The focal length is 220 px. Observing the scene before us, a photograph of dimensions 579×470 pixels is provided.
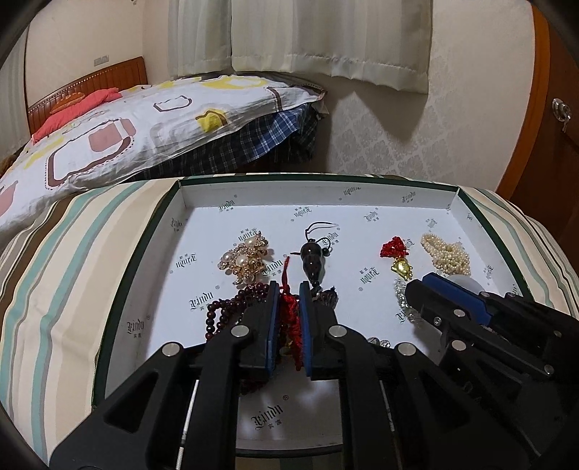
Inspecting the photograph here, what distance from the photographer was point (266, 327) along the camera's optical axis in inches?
3.24

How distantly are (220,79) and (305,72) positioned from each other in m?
0.38

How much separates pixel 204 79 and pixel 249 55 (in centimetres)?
37.6

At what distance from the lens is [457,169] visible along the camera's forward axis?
1.831 feet

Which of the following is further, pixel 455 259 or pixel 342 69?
pixel 342 69

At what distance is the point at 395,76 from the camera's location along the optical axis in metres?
0.45

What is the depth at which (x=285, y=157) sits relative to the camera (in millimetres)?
956

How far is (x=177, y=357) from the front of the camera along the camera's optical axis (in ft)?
0.20

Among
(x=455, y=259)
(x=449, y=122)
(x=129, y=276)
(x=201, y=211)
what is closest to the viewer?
(x=129, y=276)

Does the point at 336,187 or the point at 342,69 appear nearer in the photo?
the point at 336,187

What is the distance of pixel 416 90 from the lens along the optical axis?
483mm

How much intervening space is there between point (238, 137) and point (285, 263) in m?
0.54

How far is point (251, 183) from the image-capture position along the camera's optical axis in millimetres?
209

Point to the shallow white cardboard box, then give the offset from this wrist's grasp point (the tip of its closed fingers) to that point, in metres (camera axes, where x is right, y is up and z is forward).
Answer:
[318, 190], offset (0.030, 0.077, 0.086)

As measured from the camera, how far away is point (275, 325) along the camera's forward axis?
8.4cm

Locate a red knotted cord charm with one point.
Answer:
(292,318)

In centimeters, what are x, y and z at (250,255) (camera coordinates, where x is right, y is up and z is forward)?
(-2.7, -1.6, 15.5)

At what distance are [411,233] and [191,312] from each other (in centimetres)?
21.0

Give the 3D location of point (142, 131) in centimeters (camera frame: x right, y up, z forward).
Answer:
(-35.8, 25.0, 41.5)
